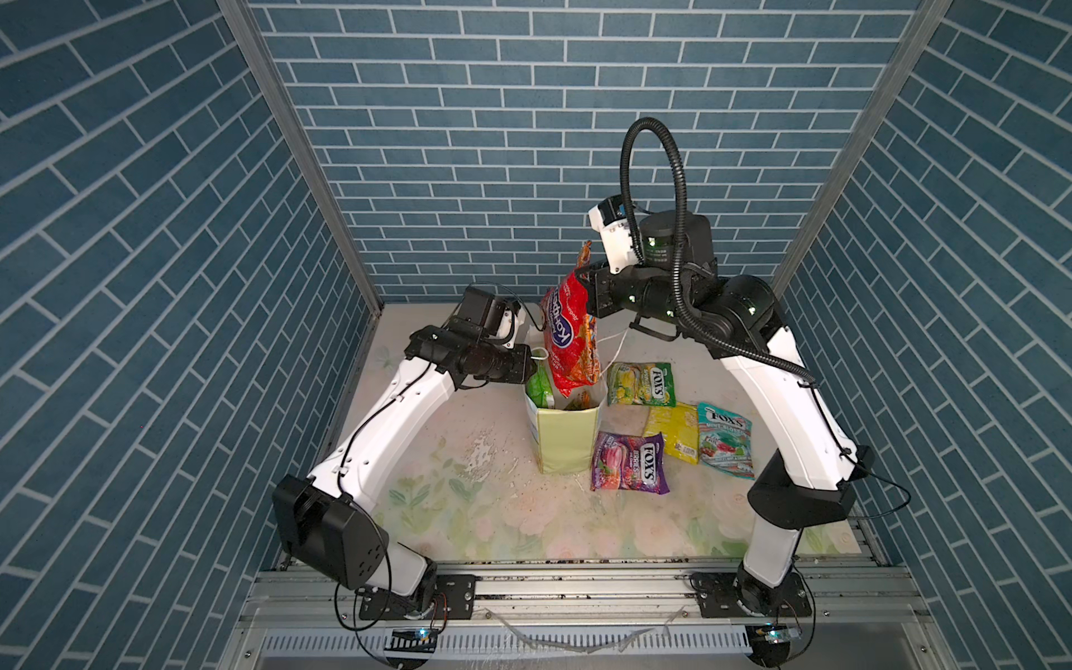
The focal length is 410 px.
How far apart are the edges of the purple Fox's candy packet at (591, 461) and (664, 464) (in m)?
0.16
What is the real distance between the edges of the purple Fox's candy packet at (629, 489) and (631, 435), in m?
0.12
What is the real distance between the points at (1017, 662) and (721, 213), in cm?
94.3
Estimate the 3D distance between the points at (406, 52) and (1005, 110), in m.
0.98
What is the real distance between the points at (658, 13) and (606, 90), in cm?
14.6
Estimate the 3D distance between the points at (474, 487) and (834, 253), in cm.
99.8
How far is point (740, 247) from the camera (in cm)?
111.8
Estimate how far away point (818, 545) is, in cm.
82.1
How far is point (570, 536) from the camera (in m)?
0.83
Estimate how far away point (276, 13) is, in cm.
72.5
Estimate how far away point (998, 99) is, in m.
0.62
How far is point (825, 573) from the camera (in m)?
0.79
